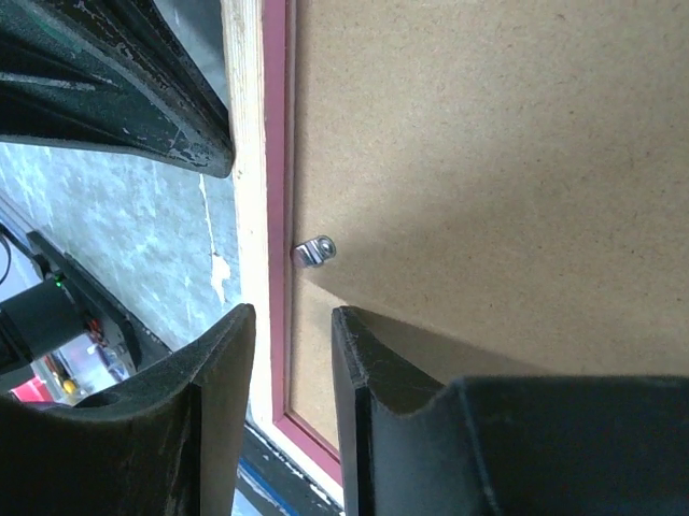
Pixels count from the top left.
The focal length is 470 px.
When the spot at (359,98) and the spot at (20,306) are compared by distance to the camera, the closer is the spot at (359,98).
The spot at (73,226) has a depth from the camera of 367 mm.
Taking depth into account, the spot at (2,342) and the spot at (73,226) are 116 mm apart.
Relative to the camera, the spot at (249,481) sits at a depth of 342 mm.
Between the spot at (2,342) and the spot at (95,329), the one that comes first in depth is the spot at (2,342).
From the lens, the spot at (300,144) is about 128 mm away.
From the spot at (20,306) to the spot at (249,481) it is 252 mm.
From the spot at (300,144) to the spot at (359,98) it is 25 mm.
